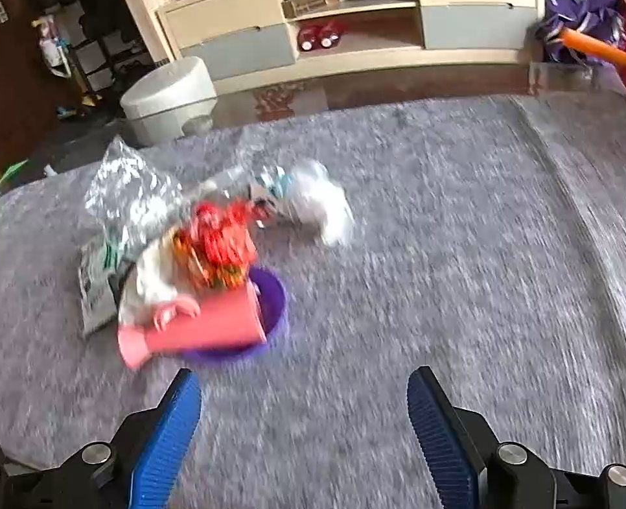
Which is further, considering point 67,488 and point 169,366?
point 169,366

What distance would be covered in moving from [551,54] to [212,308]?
1.538 metres

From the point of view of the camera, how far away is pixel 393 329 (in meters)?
0.233

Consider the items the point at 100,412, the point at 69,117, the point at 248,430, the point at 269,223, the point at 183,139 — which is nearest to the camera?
the point at 248,430

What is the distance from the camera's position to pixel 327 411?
0.205 m

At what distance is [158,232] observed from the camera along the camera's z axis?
0.308 metres

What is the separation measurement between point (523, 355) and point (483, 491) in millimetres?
163

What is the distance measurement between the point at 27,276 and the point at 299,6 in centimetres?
140.3

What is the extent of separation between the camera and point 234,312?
0.223 metres

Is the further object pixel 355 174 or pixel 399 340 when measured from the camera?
pixel 355 174

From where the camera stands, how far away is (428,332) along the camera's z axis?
226 mm

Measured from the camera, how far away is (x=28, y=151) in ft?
6.200

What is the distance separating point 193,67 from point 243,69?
29.3 centimetres

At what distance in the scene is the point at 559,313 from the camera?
21.1 cm

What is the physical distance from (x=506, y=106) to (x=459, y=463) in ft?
1.348

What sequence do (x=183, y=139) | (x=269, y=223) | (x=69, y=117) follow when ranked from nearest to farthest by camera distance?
(x=269, y=223) → (x=183, y=139) → (x=69, y=117)

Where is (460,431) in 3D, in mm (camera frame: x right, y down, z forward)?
(33, 39, 79)

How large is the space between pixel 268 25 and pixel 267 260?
4.579 ft

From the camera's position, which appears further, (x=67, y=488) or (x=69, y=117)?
(x=69, y=117)

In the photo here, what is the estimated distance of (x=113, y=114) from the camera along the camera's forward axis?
5.851 feet

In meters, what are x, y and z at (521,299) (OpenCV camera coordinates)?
(0.131, 0.026, 0.225)

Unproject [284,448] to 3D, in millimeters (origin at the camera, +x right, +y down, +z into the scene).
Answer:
(-15, 103, 195)

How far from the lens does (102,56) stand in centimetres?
180.5
